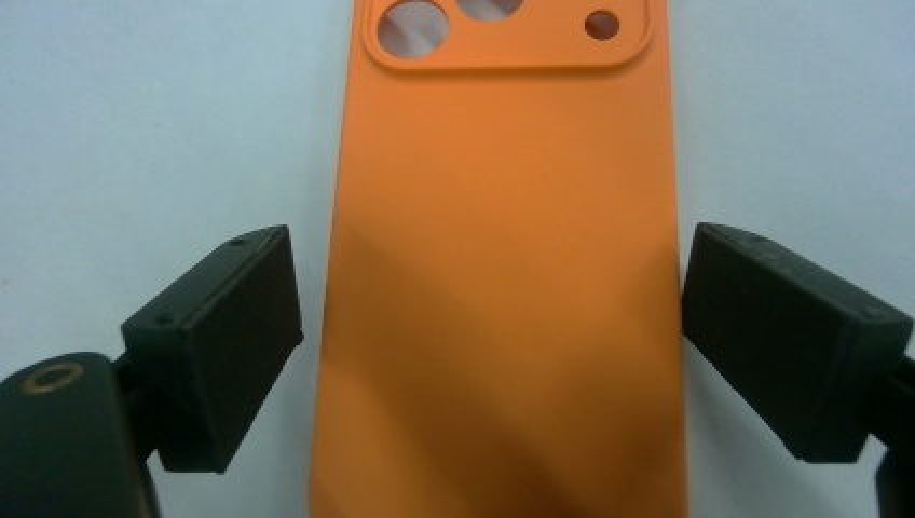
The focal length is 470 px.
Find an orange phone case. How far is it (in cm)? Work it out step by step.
Pixel: (499, 378)
Endpoints: (331, 258), (676, 258)
Span in pixels = 676 - 331 = 345 px
Actual span ≈ 6.6 cm
Distance from the camera = focal length · actual span / span in pixels = 470 · 6.6 / 345 = 9.0 cm
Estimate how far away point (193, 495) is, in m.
0.105
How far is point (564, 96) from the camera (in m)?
0.103
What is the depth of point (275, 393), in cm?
10.9
